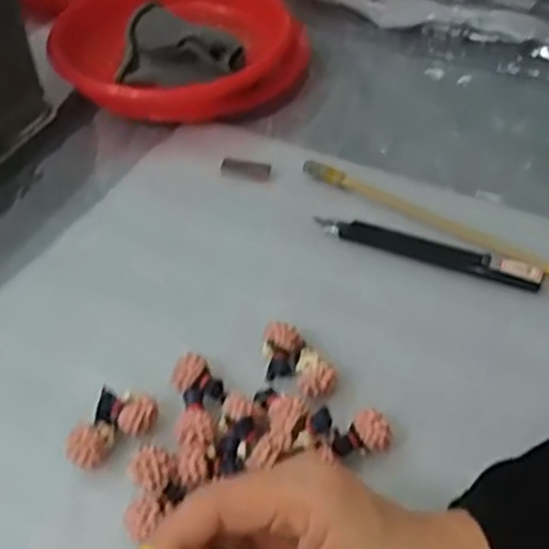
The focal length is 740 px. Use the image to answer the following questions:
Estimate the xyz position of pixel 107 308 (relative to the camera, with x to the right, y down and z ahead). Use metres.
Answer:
(-0.098, 0.020, 0.441)

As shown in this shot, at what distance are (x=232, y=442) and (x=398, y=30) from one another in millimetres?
393

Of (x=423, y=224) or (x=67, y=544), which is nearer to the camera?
(x=67, y=544)

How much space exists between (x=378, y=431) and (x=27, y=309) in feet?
0.722

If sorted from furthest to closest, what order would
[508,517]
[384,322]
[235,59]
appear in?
[235,59]
[384,322]
[508,517]

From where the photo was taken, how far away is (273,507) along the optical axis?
0.859 ft

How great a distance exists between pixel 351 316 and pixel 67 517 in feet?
0.594

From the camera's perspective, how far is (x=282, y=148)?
514mm

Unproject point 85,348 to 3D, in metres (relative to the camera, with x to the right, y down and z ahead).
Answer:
(-0.106, 0.041, 0.419)

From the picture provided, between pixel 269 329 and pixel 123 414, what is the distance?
87 mm

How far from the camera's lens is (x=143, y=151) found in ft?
1.731

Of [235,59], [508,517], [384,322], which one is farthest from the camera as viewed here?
[235,59]

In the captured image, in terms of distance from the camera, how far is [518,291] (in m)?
0.424

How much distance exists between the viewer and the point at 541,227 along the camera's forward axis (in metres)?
0.460

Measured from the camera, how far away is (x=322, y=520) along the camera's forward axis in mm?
262

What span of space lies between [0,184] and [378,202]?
0.867ft

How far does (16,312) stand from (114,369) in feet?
0.254

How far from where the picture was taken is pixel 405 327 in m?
0.415

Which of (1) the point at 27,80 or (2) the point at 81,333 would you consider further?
(1) the point at 27,80

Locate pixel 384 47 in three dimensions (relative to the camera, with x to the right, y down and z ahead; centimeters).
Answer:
(9.2, -19.0, 61.5)

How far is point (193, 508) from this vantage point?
0.259m

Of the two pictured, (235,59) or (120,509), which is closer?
(120,509)

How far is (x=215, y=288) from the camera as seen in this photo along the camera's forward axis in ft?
1.460
